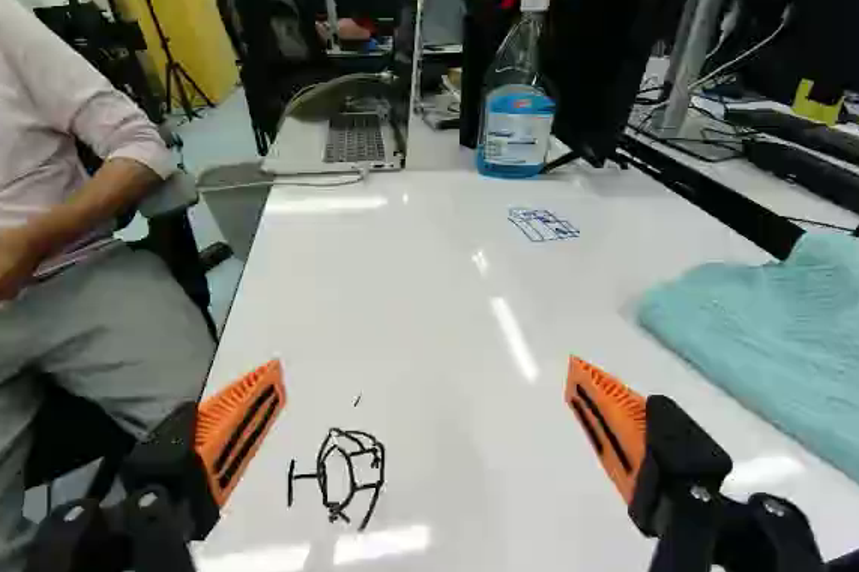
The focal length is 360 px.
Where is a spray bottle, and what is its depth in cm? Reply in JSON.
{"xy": [520, 110], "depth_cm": 50.7}
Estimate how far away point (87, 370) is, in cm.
43.7
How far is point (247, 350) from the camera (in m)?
0.280
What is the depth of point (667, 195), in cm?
52.9
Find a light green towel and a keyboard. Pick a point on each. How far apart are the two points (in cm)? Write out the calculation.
Light green towel: pixel (790, 335), depth: about 28.9 cm
Keyboard: pixel (356, 141), depth: about 63.7 cm
Offset across the image: about 51.9 cm
Depth offset = 63.7 - 28.9 = 34.8 cm
Total distance = sqrt(offset across the image^2 + depth offset^2) = sqrt(51.9^2 + 34.8^2) = 62.5 cm
